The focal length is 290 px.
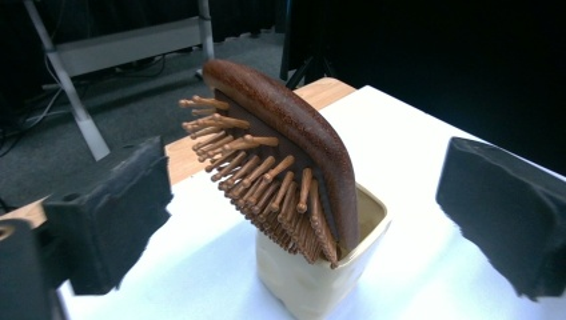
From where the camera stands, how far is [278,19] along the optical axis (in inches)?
91.58

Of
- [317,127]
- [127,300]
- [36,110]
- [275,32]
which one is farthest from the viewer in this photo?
[275,32]

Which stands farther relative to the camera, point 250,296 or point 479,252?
point 479,252

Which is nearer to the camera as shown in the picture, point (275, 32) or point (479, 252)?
point (479, 252)

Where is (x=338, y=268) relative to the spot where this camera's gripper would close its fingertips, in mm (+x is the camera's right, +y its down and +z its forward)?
(24, 65, 68)

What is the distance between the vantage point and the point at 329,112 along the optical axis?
19.89 inches

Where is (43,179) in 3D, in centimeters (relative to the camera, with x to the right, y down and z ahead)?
(-98.6, 7.9, 118.1)

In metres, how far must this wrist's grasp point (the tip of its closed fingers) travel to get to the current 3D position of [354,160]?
0.32

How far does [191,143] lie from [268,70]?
1.62 m

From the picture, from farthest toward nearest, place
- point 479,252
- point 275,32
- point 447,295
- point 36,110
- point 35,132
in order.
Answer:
point 275,32
point 36,110
point 35,132
point 479,252
point 447,295

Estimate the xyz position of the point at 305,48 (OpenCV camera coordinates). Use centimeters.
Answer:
(10.8, -54.8, 141.9)

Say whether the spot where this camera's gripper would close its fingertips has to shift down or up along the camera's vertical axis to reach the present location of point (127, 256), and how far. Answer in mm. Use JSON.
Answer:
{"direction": "down", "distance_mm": 21}

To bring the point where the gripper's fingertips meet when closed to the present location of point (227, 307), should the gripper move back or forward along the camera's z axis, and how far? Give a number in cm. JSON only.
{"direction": "forward", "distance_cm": 15.0}

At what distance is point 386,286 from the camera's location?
28.6cm

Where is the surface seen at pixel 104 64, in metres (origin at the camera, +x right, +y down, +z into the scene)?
(-0.863, -0.463, 1.392)

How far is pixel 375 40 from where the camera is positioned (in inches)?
43.95

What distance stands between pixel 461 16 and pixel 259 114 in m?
0.95

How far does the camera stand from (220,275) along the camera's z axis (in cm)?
28.2

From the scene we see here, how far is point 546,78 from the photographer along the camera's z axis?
0.68 meters

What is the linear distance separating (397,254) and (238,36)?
2.26 metres

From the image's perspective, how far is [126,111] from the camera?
1540 millimetres

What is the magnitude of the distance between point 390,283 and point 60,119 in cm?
174.6

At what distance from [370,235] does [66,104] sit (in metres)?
1.87

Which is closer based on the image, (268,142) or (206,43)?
(268,142)

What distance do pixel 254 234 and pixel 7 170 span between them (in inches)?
56.31

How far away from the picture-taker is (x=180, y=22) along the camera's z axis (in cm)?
151.2

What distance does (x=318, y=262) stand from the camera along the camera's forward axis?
0.18 metres
